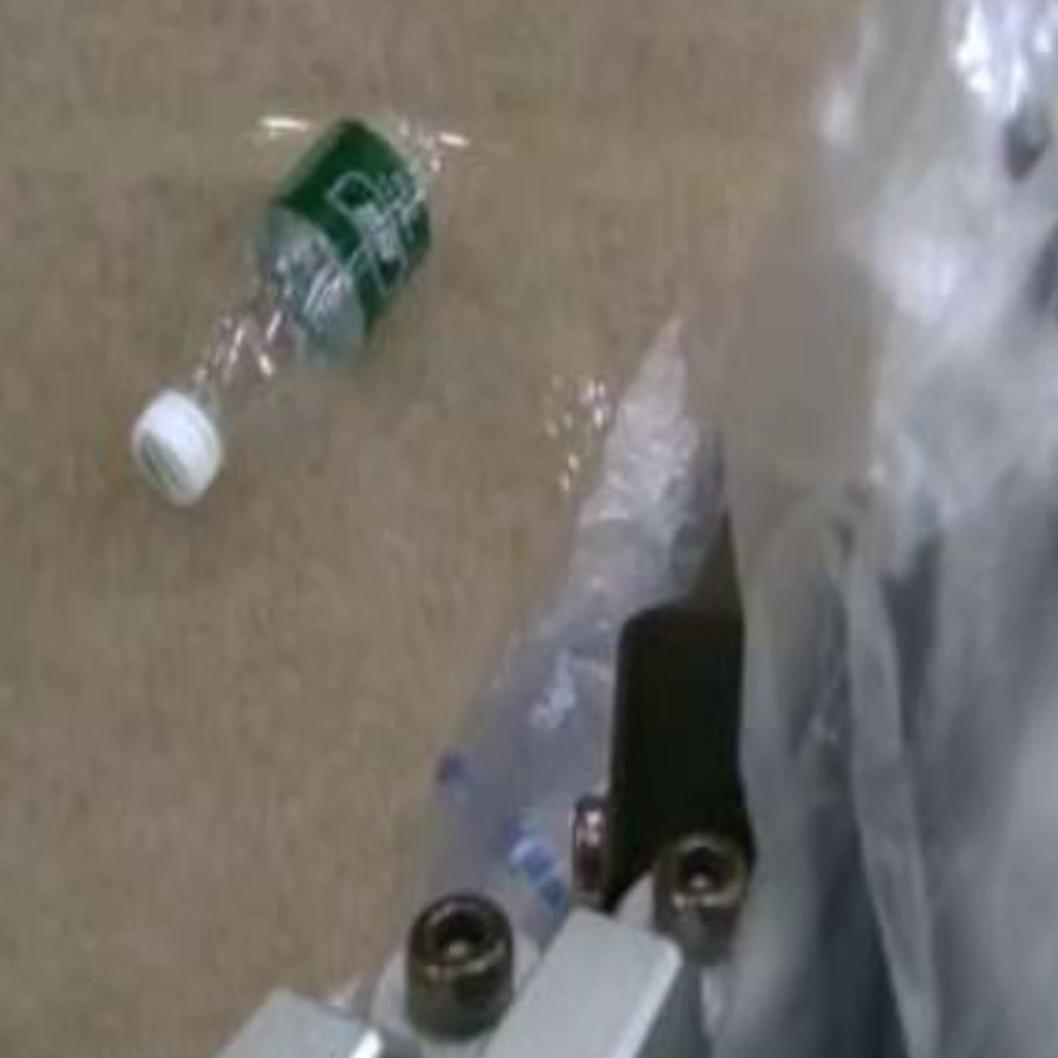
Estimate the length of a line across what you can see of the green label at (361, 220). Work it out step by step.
Real span ≈ 4.6 cm
Edge pixels: (329, 244), (415, 180)
Span in pixels = √((415 − 329)² + (244 − 180)²) = 107 px
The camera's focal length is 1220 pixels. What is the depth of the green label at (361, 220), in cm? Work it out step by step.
Depth = focal length × real span / span in pixels = 1220 × 4.6 / 107 = 52.4 cm
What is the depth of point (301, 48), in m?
0.566
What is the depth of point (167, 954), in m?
0.435
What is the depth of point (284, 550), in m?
0.496
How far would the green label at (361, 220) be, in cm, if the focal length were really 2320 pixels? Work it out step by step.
Depth = focal length × real span / span in pixels = 2320 × 4.6 / 107 = 99.7 cm
